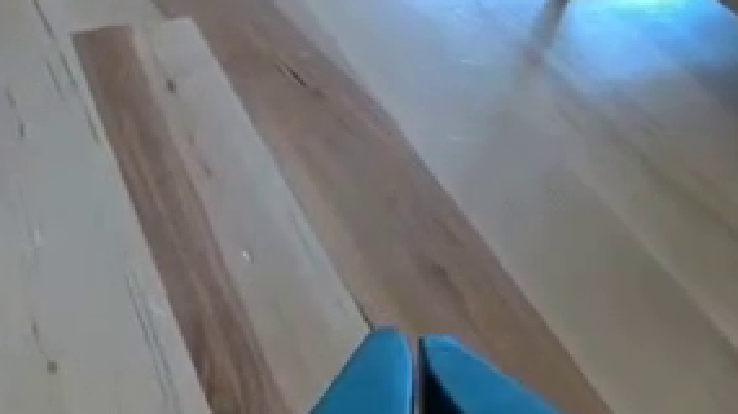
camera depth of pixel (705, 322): 22.4 centimetres
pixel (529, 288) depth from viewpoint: 22.7 centimetres
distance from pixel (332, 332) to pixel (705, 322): 10.0 centimetres
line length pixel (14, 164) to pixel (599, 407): 17.3 centimetres
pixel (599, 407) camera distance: 20.0 centimetres
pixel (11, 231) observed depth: 22.1 centimetres
